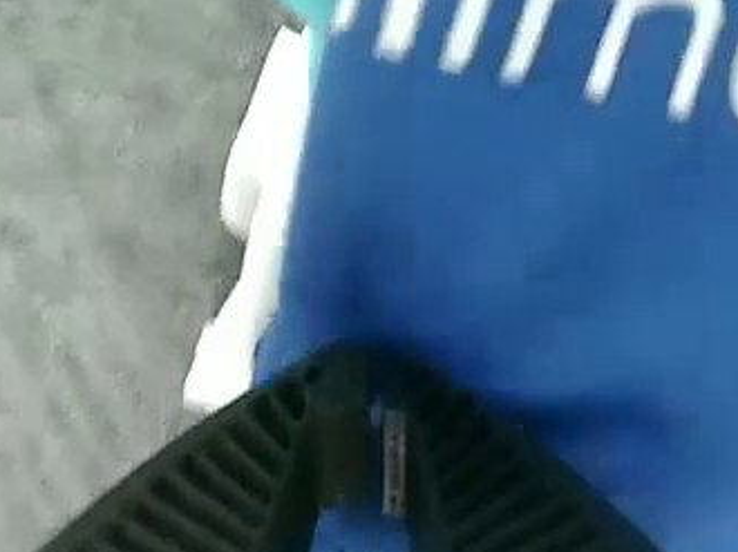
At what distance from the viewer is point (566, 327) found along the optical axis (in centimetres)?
11.7

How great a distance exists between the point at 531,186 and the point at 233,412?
42mm

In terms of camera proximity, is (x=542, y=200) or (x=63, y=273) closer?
(x=542, y=200)

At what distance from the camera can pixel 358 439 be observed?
11.8cm

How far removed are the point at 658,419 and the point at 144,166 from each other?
0.100m

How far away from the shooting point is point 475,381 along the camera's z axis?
0.405ft

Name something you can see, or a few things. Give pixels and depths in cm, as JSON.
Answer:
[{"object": "blue shirt", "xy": [710, 235], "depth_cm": 10.9}]

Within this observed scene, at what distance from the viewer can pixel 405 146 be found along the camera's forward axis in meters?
0.109

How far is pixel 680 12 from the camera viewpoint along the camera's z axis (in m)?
0.098

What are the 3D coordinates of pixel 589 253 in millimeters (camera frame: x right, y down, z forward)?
(25, -2, 112)

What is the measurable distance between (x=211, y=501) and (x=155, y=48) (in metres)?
0.093

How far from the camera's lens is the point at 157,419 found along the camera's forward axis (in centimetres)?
20.0

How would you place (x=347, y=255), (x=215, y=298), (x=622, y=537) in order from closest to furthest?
1. (x=622, y=537)
2. (x=347, y=255)
3. (x=215, y=298)

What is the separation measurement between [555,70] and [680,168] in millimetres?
17

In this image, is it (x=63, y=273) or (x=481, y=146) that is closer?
(x=481, y=146)

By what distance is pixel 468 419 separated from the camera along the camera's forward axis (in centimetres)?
11.6

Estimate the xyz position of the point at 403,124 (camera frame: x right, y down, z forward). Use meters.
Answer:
(0.004, -0.016, 0.107)

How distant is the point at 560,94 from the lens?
0.103 metres
